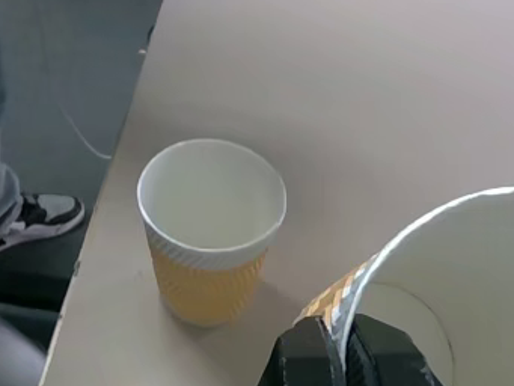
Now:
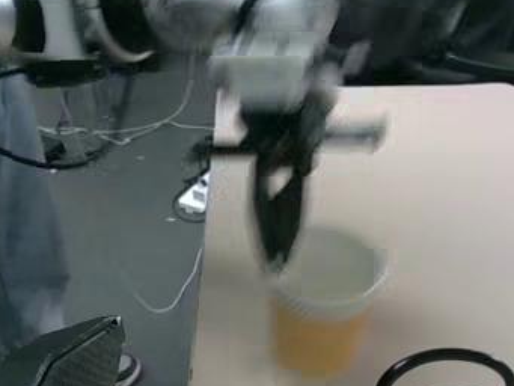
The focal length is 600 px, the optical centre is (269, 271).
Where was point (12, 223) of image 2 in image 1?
out of view
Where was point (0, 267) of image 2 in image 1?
out of view
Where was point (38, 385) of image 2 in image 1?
on the gripper
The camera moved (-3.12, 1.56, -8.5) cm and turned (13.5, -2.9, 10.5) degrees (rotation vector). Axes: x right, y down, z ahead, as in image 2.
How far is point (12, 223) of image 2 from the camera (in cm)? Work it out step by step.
Match in image 1: out of view, so can't triangulate
Depth by eye ≈ 90.0 cm
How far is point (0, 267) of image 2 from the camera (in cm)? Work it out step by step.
Match in image 1: out of view, so can't triangulate
Depth by eye ≈ 93.7 cm
